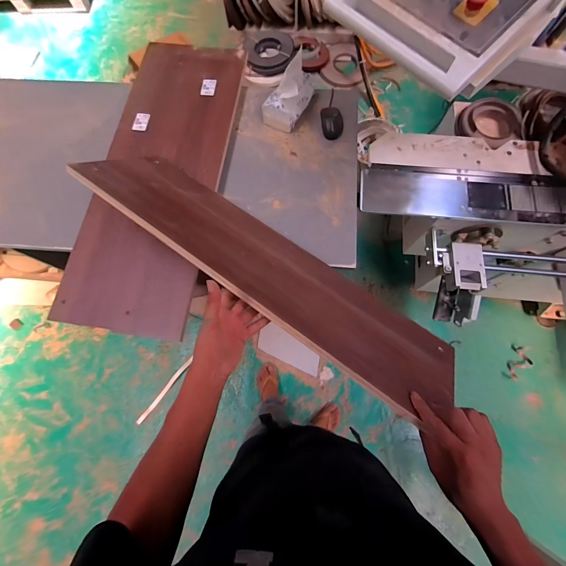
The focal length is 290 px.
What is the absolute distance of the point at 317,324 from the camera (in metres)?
0.51

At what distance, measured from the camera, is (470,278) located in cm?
78.8

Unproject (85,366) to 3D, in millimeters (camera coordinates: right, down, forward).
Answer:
(-1093, 462, 1578)

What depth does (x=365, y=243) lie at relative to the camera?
162.7cm

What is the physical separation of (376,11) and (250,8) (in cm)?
201.9

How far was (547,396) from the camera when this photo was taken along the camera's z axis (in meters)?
1.33

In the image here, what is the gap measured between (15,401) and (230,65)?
1.98 meters

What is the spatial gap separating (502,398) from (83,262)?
70.57 inches

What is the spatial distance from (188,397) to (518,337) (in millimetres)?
1681

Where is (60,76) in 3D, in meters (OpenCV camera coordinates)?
(-1.573, -1.465, 2.025)

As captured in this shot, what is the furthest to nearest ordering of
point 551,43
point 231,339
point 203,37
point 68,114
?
point 203,37, point 551,43, point 68,114, point 231,339

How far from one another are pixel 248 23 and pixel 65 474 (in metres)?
3.02

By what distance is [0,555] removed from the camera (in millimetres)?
1376

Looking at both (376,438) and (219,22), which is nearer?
(376,438)

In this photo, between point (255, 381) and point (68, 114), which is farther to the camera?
point (255, 381)

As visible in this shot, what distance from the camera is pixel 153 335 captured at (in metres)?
0.66

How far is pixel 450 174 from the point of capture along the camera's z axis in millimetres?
799

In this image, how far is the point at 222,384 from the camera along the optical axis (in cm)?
46.2

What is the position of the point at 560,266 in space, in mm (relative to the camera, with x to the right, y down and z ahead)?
(830, -50, 855)

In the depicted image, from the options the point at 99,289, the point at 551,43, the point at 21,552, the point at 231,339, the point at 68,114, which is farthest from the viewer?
the point at 551,43

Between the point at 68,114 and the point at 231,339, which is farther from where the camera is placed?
the point at 68,114

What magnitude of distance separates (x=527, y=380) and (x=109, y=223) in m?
1.86

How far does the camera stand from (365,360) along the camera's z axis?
49.5 cm
